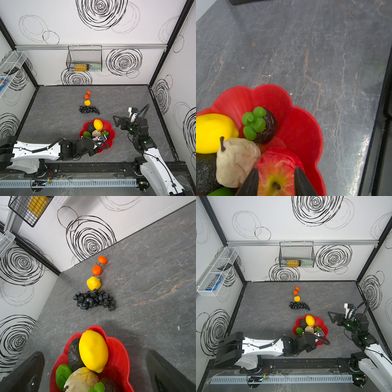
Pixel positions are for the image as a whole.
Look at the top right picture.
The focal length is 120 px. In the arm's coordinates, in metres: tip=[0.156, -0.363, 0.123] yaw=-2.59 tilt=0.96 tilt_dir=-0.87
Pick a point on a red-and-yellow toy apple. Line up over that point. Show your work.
Red-and-yellow toy apple: at (278, 158)
Going straight down, the gripper lands at: (283, 170)
Offset right in the picture ≈ -0.006 m
Offset up in the picture ≈ 0.012 m
Picture right, in the arm's axes = (cos(yaw), sin(yaw)) = (cos(-2.59), sin(-2.59)) = (-0.852, -0.524)
Picture up, in the arm's axes = (-sin(yaw), cos(yaw)) = (0.524, -0.852)
Move = offset right × picture right + offset up × picture up = -0.006 × (-0.852, -0.524) + 0.012 × (0.524, -0.852) = (0.011, -0.007) m
Goal = tip + move = (0.156, -0.363) + (0.011, -0.007) = (0.167, -0.370) m
Distance to move = √(0.011² + (-0.007)²) = 0.013 m
Lined up before the move (within 0.02 m)? 0.013 < 0.02, so yes
